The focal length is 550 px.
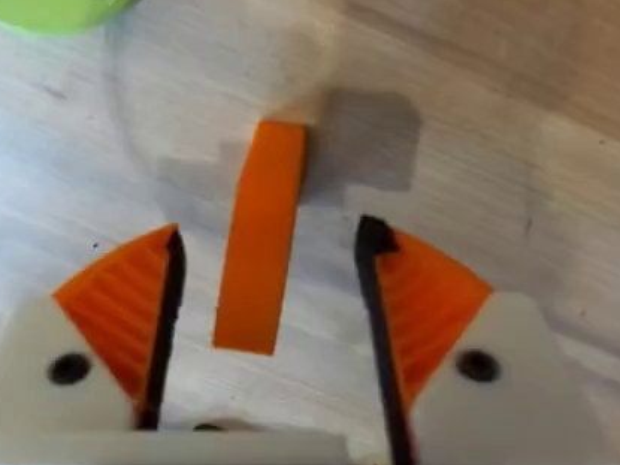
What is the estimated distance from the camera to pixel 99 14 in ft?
0.62

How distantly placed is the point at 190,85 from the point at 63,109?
2.26 inches

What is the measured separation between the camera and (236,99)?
221 mm

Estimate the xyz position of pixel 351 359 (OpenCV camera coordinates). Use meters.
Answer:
(0.021, 0.066, 0.286)

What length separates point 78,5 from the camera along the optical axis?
188mm

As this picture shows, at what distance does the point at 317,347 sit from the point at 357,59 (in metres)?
0.14

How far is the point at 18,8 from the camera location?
0.19 m

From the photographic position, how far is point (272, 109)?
223 millimetres

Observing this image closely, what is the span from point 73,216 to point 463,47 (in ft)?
0.60

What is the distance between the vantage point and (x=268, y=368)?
291mm

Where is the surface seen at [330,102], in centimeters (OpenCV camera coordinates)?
(0.8, -5.2, 22.1)

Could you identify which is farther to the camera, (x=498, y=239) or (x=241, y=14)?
(x=498, y=239)

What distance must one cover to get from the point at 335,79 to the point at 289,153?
4.2 cm

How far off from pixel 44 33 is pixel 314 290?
163 mm

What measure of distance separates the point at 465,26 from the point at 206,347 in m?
0.19

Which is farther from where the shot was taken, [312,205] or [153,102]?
[312,205]

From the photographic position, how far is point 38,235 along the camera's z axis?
25.6 cm

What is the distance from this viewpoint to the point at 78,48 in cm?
21.3

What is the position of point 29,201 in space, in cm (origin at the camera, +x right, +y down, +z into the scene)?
(-13.2, -1.5, 24.7)

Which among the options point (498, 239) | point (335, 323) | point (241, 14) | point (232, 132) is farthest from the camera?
point (335, 323)

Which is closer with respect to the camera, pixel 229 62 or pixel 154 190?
pixel 229 62

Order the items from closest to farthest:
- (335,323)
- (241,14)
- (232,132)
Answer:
(241,14)
(232,132)
(335,323)

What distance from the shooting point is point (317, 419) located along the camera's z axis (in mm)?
309
